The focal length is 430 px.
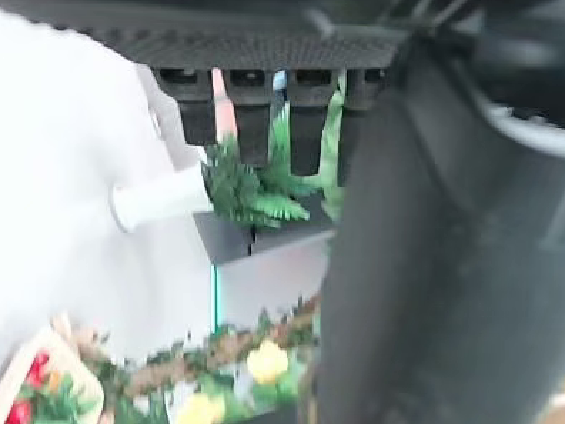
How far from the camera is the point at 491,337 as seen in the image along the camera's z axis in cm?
6.7

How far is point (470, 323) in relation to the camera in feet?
0.219

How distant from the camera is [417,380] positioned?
0.076 metres

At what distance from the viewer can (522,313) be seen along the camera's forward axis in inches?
2.51

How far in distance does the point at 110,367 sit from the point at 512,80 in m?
1.392

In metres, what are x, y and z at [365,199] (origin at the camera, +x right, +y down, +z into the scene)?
(0.014, -0.002, 0.072)

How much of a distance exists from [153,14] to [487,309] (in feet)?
0.205

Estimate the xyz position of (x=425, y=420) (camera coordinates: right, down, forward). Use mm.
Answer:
(26, 37, 79)

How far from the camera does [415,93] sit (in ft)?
0.198

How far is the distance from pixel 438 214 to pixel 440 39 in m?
0.024

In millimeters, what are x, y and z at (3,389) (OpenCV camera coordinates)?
(-601, 381, 935)

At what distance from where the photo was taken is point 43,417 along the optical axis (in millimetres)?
970

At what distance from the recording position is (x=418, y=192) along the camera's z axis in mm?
62

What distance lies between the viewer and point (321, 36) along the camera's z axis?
6.3 cm

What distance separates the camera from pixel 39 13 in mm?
58

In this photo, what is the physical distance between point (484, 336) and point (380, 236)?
2.1 centimetres
